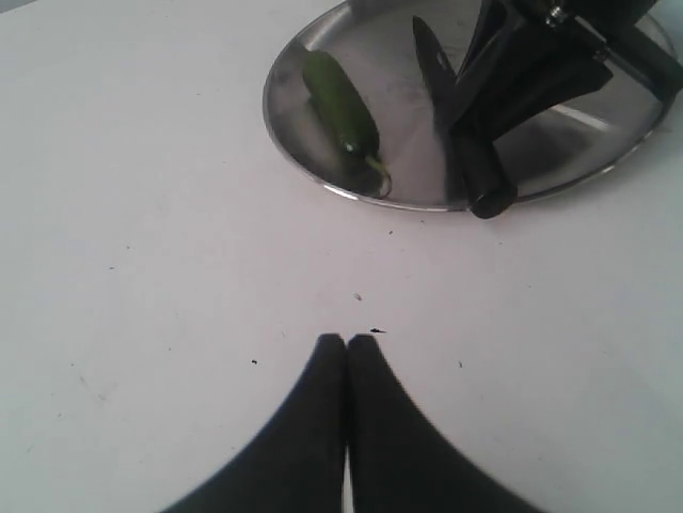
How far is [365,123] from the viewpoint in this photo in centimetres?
32.2

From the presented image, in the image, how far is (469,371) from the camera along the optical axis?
0.229m

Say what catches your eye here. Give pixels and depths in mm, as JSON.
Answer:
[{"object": "plate", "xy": [603, 139], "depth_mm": 303}, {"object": "vegetable", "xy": [338, 107], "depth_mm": 329}, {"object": "knife", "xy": [482, 182], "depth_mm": 266}]

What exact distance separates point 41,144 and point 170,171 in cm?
13.2

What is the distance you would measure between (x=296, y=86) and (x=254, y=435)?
0.255 m

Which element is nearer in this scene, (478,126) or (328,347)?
(328,347)

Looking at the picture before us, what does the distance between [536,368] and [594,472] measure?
0.145 ft

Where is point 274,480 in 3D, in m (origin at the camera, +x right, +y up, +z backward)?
(-0.008, -0.030, -0.065)

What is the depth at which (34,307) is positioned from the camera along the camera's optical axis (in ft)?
0.987

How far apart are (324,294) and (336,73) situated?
0.158 metres

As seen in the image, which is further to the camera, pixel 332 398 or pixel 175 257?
pixel 175 257

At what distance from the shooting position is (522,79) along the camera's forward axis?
0.858 ft

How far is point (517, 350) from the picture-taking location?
0.761ft

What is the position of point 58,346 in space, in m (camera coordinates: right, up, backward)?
(-0.148, -0.060, -0.278)

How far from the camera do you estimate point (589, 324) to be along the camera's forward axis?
0.768 feet

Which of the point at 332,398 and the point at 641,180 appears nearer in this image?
the point at 332,398

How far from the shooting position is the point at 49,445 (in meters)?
0.240

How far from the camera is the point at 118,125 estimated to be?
1.375 ft
